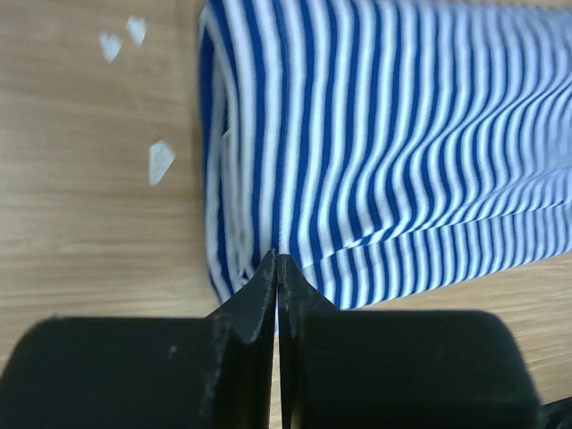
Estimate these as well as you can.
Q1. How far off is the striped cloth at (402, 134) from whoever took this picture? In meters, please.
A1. 0.162 m

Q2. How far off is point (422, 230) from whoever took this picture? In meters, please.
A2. 0.192 m

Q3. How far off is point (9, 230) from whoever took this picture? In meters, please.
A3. 0.123 m

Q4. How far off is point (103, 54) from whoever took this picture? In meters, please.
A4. 0.115 m

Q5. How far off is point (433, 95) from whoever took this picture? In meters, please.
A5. 0.160 m

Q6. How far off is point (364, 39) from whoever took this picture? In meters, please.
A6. 0.139 m

